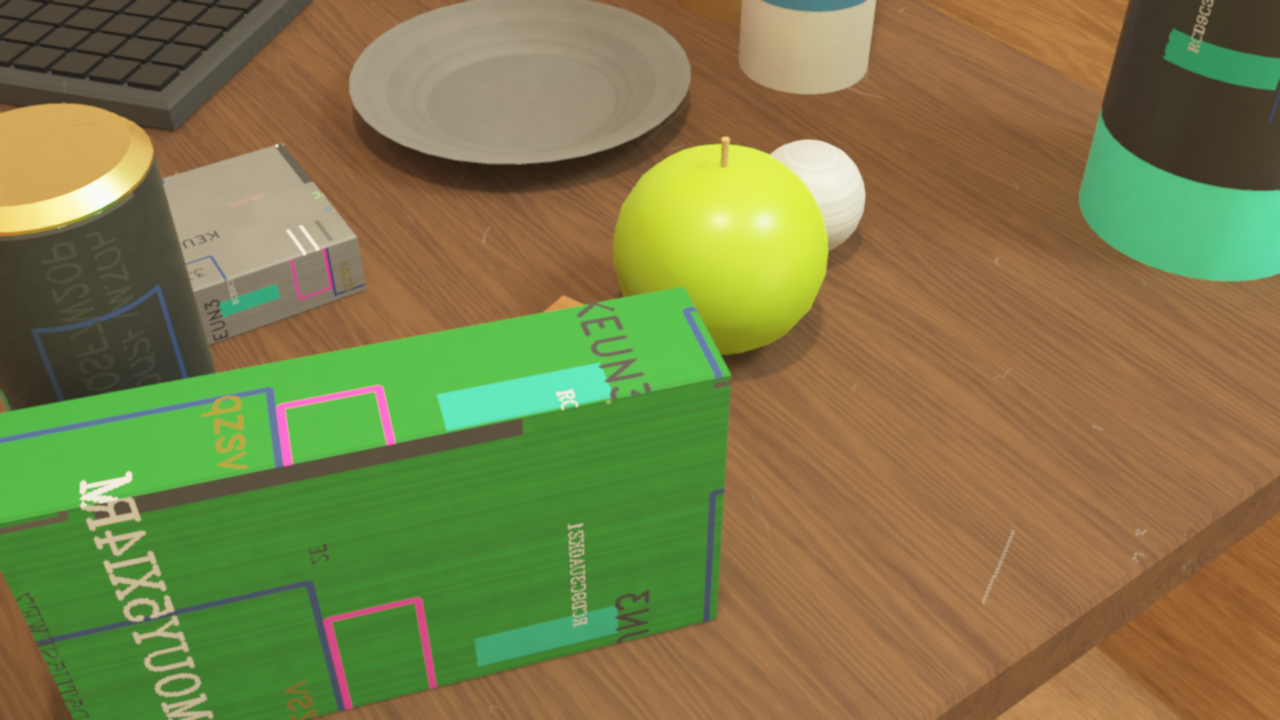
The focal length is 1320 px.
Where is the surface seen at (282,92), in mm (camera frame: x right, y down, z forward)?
(-162, -121, 597)

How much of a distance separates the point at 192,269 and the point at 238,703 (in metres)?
0.18

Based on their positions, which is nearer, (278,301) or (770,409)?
(770,409)

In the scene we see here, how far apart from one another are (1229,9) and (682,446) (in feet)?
0.82

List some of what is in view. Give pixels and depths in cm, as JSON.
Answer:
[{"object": "plate", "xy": [519, 80], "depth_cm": 59.7}]

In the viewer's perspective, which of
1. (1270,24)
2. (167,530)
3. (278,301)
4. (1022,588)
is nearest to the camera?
(167,530)

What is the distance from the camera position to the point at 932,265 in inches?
19.64

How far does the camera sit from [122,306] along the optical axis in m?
0.32

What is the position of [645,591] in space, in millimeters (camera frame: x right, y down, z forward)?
(1, 62, 355)

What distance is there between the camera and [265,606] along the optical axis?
12.45 inches

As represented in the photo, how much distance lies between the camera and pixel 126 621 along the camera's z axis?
0.31m

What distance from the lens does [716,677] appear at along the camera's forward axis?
35.9 cm

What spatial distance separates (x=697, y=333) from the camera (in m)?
0.32

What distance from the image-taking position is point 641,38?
60.4cm

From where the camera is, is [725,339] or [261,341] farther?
[261,341]

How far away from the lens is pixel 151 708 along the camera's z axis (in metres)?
0.33

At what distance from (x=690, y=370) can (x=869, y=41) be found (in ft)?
1.10
